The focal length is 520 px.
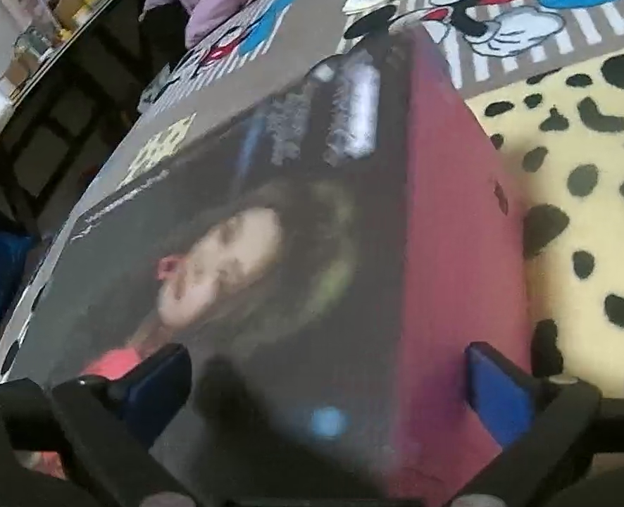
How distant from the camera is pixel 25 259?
4.328ft

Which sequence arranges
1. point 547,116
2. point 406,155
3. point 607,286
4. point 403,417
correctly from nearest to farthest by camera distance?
1. point 403,417
2. point 406,155
3. point 607,286
4. point 547,116

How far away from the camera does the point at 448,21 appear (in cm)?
47.0

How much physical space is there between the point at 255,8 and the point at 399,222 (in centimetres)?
96.1

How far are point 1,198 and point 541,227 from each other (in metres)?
1.585

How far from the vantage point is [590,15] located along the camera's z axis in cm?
34.4

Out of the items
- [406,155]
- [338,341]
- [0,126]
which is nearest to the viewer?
[338,341]

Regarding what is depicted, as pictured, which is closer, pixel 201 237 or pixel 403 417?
pixel 403 417

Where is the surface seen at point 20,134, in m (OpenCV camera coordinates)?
(-1.110, -0.442, 1.732)

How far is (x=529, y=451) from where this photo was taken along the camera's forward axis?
0.068 m

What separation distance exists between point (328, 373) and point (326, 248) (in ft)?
0.130

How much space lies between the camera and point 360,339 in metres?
0.126

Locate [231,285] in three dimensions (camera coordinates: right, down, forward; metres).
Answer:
(-0.026, 0.010, 0.165)

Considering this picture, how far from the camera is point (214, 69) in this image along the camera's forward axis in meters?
0.859

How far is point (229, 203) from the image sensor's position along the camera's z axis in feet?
0.635

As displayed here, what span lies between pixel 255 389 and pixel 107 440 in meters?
0.065

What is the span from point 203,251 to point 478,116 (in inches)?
10.04

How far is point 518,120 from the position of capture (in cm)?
33.0

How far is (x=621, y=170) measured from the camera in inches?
10.01

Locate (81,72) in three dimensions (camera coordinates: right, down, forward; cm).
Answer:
(-100.5, -77.7, 202.2)

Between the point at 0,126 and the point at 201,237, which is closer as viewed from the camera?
the point at 201,237

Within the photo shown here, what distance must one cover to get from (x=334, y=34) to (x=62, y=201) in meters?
1.624
